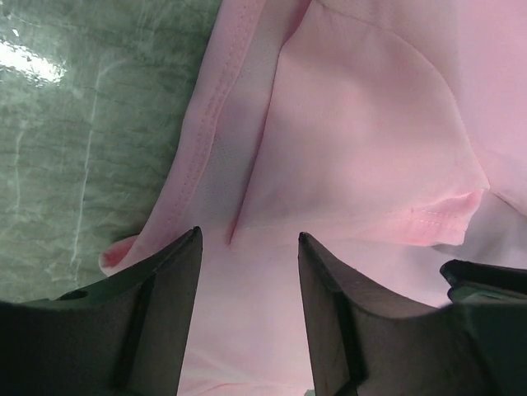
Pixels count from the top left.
Where along the depth axis is the hem at (202, 141), counting from the camera (metres)? Roughly is fine. Tell me briefly. About 0.14 meters from the camera.
How far to the side of the end effector does the hem at (202, 141) lie (metres)? Roughly is fine. Tell me briefly. Maybe 0.02 meters to the left.
